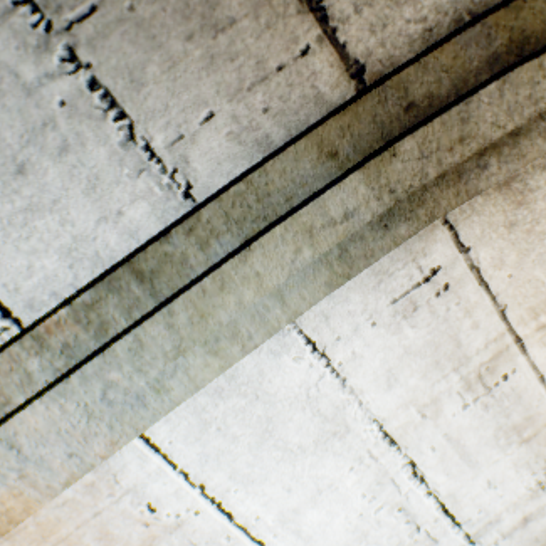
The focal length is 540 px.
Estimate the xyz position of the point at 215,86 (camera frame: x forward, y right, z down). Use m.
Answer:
(0.81, -0.09, -0.29)

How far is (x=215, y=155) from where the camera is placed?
858mm

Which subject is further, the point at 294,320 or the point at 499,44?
the point at 294,320

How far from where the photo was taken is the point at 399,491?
1.22 m

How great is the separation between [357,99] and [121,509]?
86cm

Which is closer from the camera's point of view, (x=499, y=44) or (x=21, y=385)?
(x=499, y=44)

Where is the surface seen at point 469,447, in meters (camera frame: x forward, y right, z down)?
(1.21, 0.43, 0.37)

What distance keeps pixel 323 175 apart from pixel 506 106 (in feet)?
1.02

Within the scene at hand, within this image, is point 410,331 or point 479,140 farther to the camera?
point 410,331

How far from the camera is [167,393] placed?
980 mm

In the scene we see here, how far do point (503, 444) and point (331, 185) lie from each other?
760 mm

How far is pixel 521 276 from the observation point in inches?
40.1

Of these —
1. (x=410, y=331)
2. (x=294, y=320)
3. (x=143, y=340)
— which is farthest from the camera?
(x=410, y=331)

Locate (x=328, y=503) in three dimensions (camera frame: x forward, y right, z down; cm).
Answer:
(120, 12, 46)

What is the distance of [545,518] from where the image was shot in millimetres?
1343

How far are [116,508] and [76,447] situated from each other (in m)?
0.18

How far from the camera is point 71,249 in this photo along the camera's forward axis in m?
0.89

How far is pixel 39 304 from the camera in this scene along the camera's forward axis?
3.01ft

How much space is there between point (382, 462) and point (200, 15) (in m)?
0.94

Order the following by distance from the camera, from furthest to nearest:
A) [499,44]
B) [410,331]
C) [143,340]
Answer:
1. [410,331]
2. [143,340]
3. [499,44]

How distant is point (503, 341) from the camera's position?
3.60ft

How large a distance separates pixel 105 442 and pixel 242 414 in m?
0.24

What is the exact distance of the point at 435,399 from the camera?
1138 millimetres
